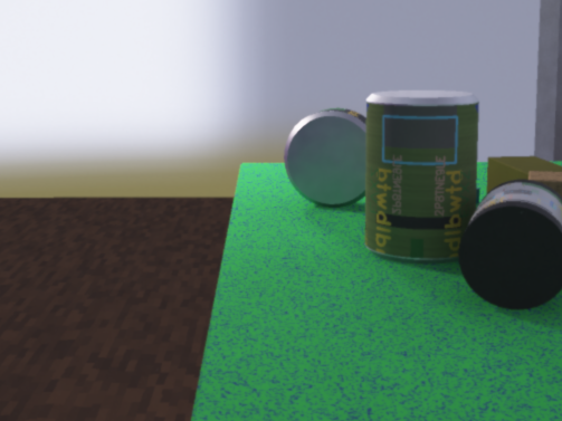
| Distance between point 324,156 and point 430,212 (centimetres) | 19.1 centimeters |
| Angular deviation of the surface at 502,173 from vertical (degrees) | 0 deg |
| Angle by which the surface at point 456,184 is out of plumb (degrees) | 0 deg |
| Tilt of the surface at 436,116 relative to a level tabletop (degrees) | 90 deg |
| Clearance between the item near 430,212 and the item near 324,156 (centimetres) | 9.7 centimeters |
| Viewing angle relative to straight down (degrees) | 78 deg |
